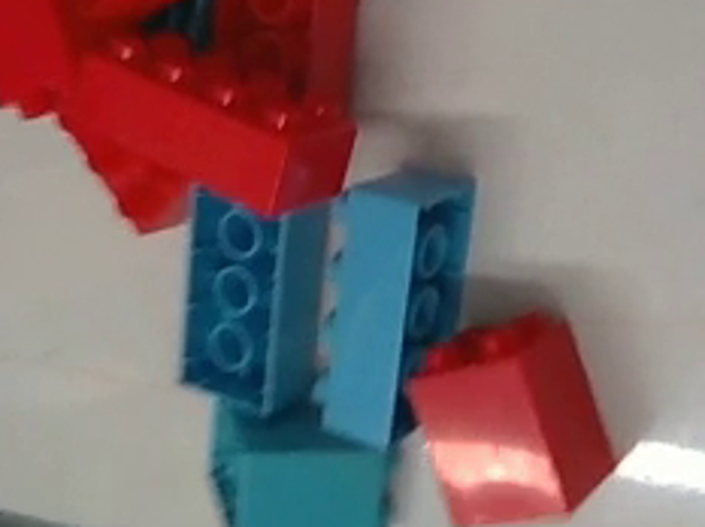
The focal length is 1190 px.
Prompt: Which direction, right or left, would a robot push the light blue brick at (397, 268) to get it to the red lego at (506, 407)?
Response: right

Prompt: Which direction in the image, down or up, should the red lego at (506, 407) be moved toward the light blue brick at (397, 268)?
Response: up

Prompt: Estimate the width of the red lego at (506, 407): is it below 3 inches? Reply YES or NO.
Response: YES

